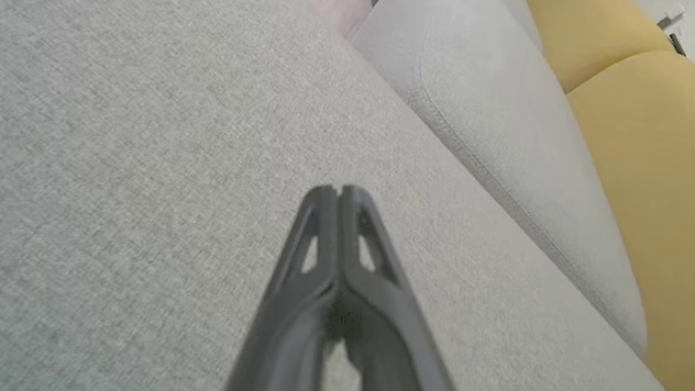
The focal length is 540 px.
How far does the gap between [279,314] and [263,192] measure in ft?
0.497

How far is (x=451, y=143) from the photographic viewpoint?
2.081ft

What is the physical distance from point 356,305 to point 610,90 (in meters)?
1.618

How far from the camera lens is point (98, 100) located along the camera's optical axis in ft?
0.605

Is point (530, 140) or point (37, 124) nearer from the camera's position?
point (37, 124)

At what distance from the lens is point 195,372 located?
0.162 meters

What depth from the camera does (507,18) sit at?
124.3 cm

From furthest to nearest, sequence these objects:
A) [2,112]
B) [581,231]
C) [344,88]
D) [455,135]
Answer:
[581,231]
[455,135]
[344,88]
[2,112]

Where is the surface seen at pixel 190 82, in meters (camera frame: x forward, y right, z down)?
(0.226, -0.067, -0.049)

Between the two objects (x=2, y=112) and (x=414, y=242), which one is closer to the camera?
(x=2, y=112)

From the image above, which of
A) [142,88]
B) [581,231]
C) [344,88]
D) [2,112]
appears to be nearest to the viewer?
[2,112]

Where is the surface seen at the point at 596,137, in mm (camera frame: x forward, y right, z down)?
(1362, 631, -148)

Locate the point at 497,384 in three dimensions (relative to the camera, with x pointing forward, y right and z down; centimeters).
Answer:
(27.8, 7.6, 9.5)

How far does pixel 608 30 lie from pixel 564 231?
4.277 ft

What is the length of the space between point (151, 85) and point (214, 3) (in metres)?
0.091

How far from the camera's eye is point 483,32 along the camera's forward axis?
0.940 metres

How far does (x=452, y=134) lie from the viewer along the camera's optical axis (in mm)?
629

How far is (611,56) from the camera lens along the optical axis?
5.318ft

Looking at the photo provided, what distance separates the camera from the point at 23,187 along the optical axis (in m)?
0.150

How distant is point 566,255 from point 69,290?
0.655m

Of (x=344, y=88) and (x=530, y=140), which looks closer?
(x=344, y=88)

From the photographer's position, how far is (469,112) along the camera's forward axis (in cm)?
65.7
